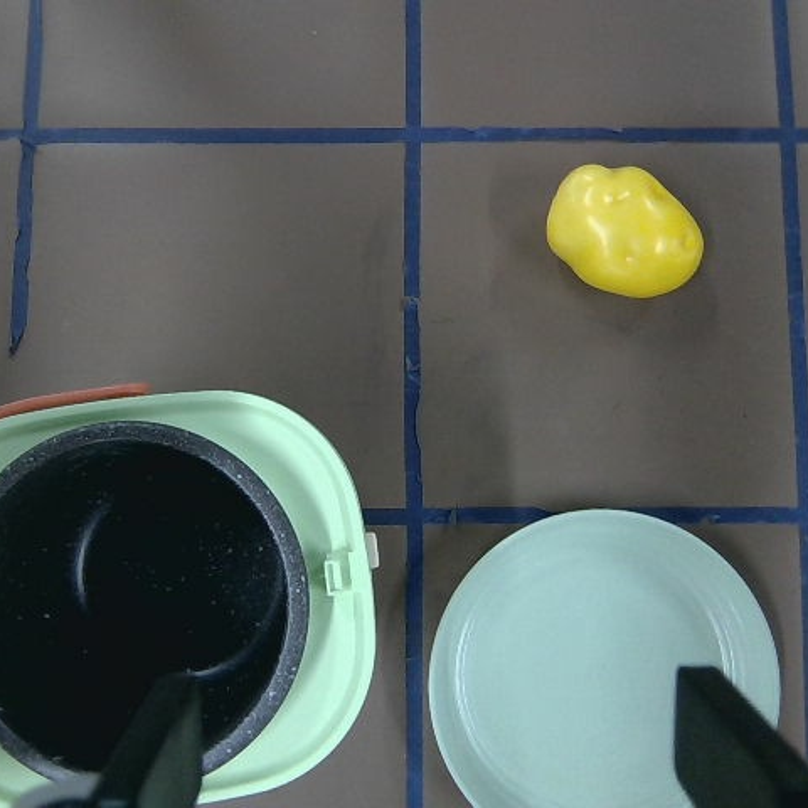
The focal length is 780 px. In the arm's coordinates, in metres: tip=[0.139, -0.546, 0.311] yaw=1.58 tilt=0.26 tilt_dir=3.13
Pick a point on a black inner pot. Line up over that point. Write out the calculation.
Black inner pot: at (128, 588)
Going straight down, the gripper lands at: (395, 575)
Gap right in the picture: about -0.137 m
Gap up in the picture: about 0.001 m
Picture right, in the arm's axes = (cos(yaw), sin(yaw)) = (cos(1.58), sin(1.58)) = (-0.009, 1.000)
Picture up, in the arm's axes = (-sin(yaw), cos(yaw)) = (-1.000, -0.009)
Move = gap right * picture right + gap up * picture up = -0.137 * (-0.009, 1.000) + 0.001 * (-1.000, -0.009) = (0.000, -0.137) m
Target = tip + move = (0.139, -0.546) + (0.000, -0.137) = (0.139, -0.683) m
Length of the move = sqrt(0.000^2 + (-0.137)^2) = 0.137 m
Lined up before the move (within 0.02 m)? 0.137 >= 0.02, so no
